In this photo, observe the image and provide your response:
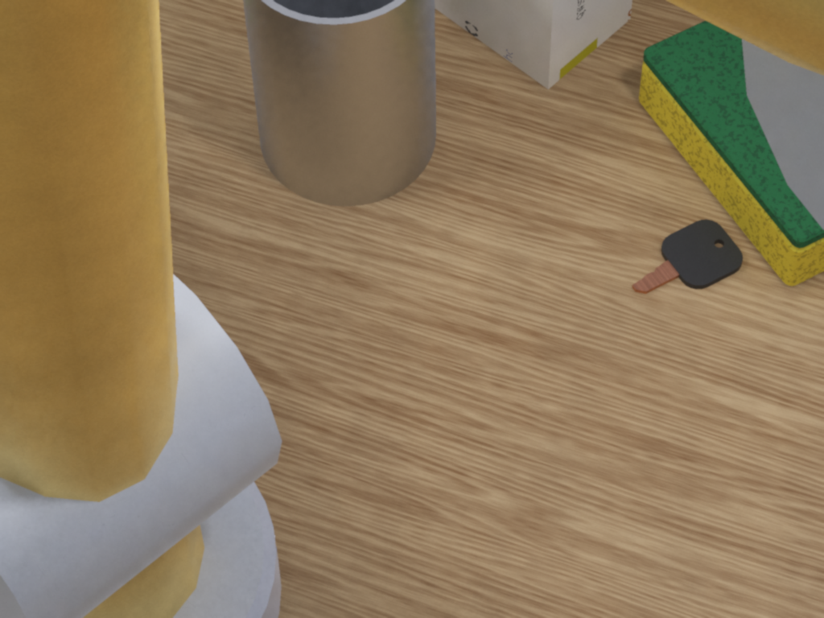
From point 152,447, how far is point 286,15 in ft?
0.692

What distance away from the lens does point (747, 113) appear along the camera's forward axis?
35.35 inches

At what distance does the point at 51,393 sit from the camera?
61.3cm

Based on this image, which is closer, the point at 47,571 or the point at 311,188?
the point at 47,571

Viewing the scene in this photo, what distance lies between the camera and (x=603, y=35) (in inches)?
37.66

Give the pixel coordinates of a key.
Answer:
(694, 257)

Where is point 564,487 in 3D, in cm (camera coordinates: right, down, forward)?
(5.7, 6.7, 84.4)

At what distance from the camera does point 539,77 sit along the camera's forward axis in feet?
3.106

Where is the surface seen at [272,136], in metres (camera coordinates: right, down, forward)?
(-0.056, -0.069, 0.901)

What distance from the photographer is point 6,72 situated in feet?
1.562

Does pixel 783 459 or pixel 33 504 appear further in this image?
pixel 783 459

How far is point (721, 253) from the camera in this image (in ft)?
2.945

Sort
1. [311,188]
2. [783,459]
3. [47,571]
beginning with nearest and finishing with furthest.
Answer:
[47,571] → [783,459] → [311,188]

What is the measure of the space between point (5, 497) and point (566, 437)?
10.20 inches

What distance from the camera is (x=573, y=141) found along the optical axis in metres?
0.933

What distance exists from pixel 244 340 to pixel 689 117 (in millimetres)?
200

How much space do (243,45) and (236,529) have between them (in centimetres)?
25.5

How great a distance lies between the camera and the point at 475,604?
81.8 cm
